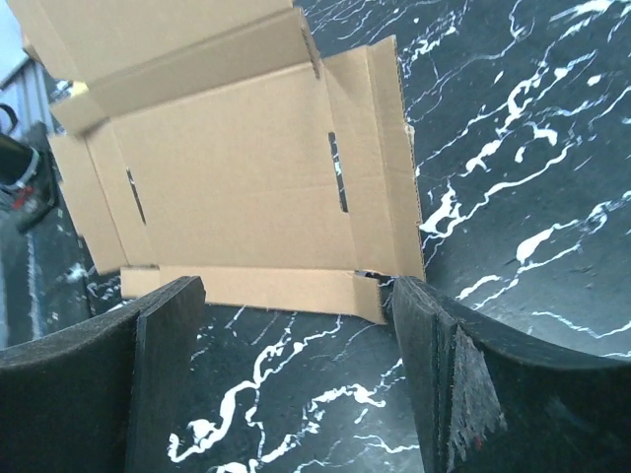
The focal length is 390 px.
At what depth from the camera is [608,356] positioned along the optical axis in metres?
0.199

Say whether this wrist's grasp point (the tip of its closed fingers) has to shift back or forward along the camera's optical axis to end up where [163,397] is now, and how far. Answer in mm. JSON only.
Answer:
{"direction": "back", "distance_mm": 37}

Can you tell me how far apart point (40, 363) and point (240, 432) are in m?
0.237

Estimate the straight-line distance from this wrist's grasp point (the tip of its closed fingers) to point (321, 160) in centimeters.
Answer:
11.0

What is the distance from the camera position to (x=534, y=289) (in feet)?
0.738

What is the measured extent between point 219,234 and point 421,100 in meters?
0.190

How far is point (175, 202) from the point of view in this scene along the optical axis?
30.1cm

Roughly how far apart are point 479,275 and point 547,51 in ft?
0.568

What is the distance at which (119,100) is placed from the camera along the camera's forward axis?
0.946 feet

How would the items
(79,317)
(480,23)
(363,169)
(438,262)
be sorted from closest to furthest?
(363,169) < (438,262) < (480,23) < (79,317)

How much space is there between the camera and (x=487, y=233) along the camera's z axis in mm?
248

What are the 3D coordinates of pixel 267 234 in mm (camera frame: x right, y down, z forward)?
(-34, -4, 273)

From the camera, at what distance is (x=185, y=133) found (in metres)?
0.278

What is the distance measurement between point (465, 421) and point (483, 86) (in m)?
0.271

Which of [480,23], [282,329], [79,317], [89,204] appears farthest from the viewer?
[79,317]

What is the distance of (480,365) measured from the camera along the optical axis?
7.7 cm

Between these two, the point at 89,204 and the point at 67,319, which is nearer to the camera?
the point at 89,204

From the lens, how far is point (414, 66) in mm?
322

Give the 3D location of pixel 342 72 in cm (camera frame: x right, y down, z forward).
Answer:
(1.4, -9.1, 20.9)

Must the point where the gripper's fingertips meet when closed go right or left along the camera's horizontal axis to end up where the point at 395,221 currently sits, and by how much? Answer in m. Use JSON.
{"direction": "right", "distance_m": 0.052}

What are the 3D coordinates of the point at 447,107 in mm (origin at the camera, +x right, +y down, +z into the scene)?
(100, -101, 294)

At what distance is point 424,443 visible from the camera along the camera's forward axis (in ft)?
0.374

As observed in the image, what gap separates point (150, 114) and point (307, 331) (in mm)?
197

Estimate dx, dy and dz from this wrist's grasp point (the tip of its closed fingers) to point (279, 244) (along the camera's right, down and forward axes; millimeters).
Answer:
(-17, -13, 121)

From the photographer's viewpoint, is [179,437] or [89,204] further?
[89,204]

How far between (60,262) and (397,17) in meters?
0.446

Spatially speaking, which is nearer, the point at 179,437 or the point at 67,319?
the point at 179,437
